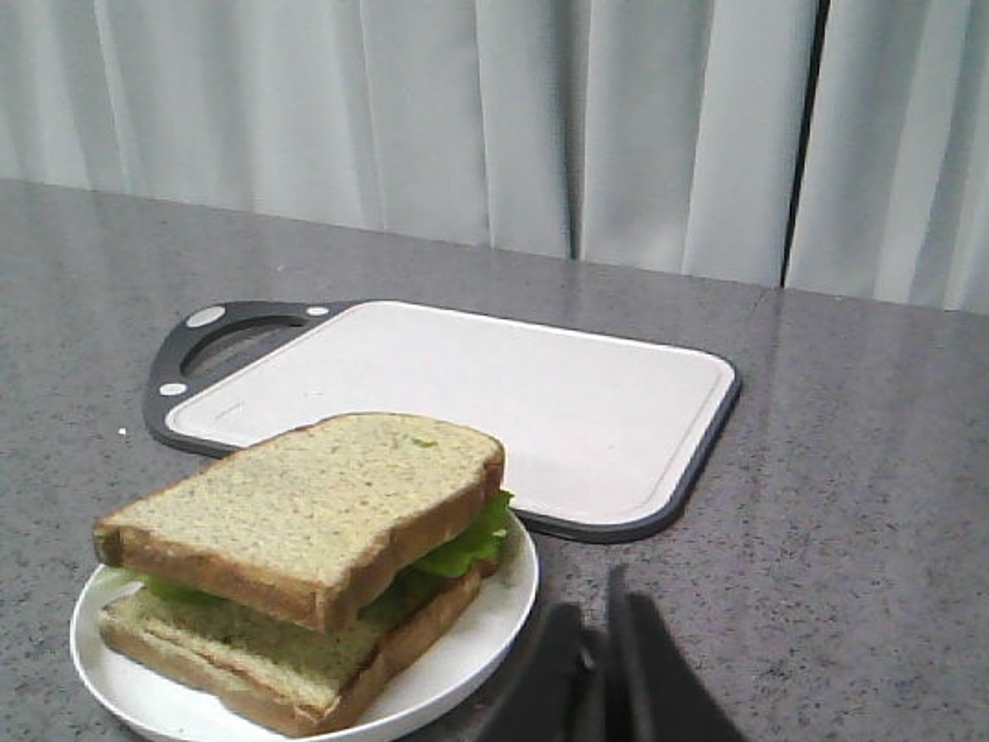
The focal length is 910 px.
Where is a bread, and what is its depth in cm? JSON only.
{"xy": [297, 526], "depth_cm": 33.5}
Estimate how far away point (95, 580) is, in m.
0.375
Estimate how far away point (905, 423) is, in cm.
57.3
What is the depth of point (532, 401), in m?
0.568
